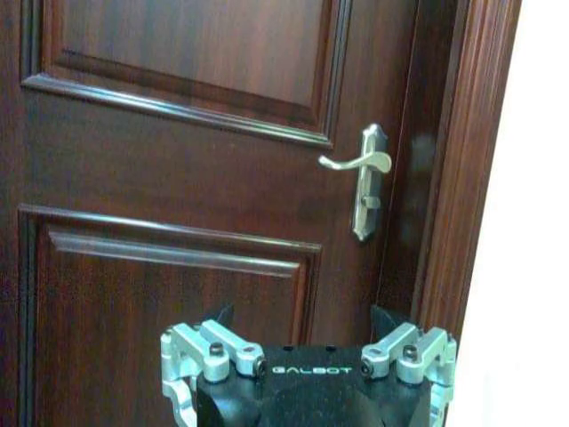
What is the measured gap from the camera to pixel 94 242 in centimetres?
41.7

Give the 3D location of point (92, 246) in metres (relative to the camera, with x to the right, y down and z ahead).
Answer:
(-0.282, 0.032, 0.417)

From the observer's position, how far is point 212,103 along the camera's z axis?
42.2cm

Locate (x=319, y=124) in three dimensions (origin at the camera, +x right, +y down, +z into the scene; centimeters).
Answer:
(4.9, -10.9, 45.2)

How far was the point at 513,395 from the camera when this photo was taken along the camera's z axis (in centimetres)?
45.0

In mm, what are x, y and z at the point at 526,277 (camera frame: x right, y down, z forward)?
(353, 66, 427)

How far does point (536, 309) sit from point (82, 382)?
69.4cm

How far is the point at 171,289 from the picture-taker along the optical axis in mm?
443

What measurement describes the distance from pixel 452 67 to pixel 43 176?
1.843ft

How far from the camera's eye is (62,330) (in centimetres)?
42.6

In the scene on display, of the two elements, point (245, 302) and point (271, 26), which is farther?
point (245, 302)

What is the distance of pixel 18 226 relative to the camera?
398 millimetres

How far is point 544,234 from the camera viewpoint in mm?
422

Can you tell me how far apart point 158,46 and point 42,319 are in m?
0.339

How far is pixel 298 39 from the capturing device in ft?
1.412

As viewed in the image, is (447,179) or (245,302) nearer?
(447,179)

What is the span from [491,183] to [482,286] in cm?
11.1

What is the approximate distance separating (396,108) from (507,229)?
20.8 cm

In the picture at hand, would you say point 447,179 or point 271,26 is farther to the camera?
point 271,26

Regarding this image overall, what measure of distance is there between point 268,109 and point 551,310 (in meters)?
0.487

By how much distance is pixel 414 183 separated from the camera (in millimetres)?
431
